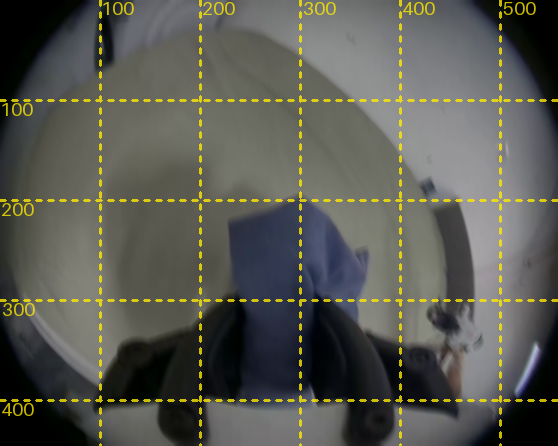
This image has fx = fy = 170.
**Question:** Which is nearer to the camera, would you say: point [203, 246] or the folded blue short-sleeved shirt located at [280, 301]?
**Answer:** folded blue short-sleeved shirt located at [280, 301]

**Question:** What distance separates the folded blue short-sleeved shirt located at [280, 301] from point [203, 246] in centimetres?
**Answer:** 9.9

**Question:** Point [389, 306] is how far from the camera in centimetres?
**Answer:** 28.2

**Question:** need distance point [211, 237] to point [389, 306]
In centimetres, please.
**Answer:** 37.5

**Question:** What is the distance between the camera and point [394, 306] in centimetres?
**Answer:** 29.4

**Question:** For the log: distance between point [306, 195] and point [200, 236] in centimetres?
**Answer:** 15.2

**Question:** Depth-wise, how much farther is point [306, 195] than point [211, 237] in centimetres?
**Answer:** 7.8

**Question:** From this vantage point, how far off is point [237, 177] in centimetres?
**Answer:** 18.8

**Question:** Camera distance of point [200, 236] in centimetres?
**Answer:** 15.0

